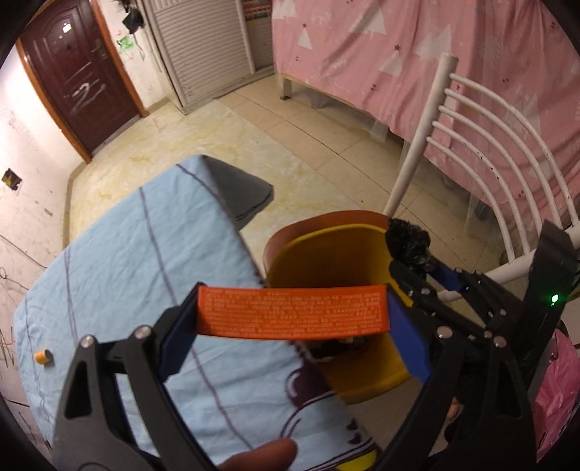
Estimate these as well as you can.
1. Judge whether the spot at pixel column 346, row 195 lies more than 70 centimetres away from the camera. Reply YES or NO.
YES
